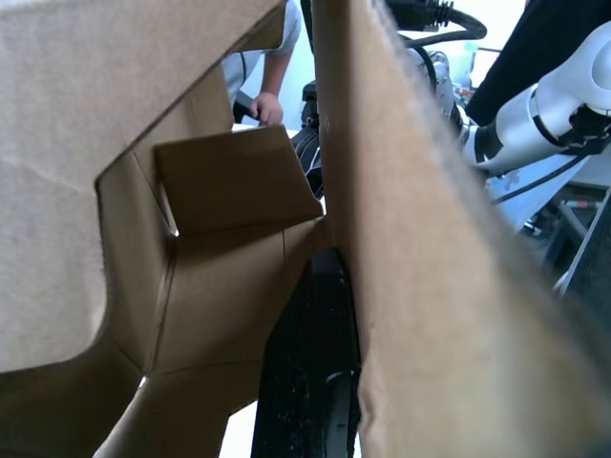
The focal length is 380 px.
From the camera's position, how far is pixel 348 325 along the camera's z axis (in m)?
0.066

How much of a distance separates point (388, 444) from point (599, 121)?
0.347 m

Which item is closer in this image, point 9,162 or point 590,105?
point 9,162

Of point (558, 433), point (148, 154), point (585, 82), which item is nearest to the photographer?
point (558, 433)

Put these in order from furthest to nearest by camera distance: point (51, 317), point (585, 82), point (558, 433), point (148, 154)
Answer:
point (585, 82)
point (148, 154)
point (51, 317)
point (558, 433)

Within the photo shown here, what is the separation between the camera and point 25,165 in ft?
0.145

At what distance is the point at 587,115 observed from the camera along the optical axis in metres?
0.299

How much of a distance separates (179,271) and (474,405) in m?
0.176

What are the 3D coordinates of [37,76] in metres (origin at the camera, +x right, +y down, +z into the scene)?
(-0.029, -0.016, 0.040)

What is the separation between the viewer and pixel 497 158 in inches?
15.28

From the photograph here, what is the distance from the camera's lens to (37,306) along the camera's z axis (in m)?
0.054

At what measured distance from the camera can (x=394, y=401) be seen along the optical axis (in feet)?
0.183

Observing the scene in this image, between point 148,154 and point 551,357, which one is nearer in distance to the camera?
point 551,357

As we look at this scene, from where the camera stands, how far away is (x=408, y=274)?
5.0cm

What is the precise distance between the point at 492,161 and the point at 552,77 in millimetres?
100

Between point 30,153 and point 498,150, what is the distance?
415 millimetres

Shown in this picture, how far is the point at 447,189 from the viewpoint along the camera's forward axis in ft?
0.134

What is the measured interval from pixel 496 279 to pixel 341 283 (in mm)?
38

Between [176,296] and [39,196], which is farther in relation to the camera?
[176,296]

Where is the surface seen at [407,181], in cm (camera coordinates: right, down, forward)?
(1.3, -0.6, 4.9)

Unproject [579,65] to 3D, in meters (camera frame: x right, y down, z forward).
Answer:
(0.215, -0.127, 0.289)

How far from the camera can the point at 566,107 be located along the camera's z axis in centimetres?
30.7

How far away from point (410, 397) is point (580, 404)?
0.91 inches
